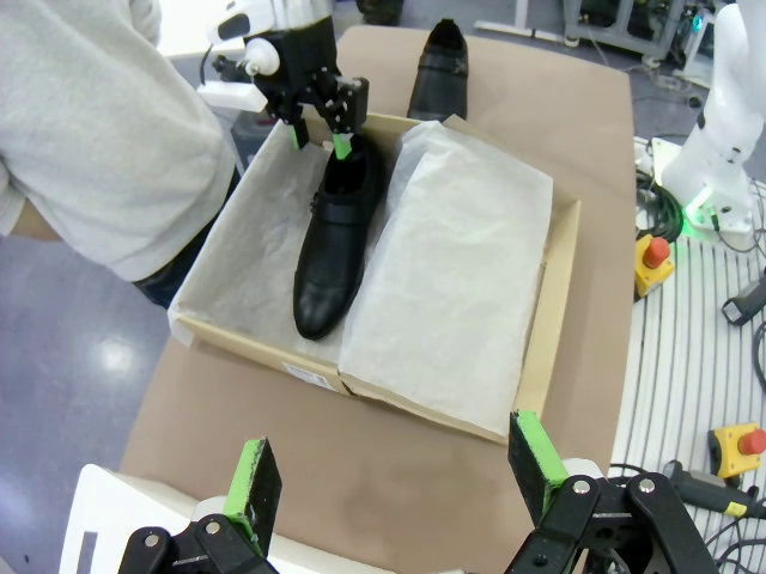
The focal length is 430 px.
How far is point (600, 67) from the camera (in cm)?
68.7
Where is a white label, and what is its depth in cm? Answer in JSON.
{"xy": [291, 367], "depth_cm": 43.8}
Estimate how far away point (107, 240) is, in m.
0.52
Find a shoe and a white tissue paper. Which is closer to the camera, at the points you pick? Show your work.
Shoe: at (330, 262), depth ≈ 48.8 cm
White tissue paper: at (435, 335), depth ≈ 41.8 cm
Compare the depths: 41.8 < 48.8
Answer: white tissue paper
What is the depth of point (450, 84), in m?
0.58
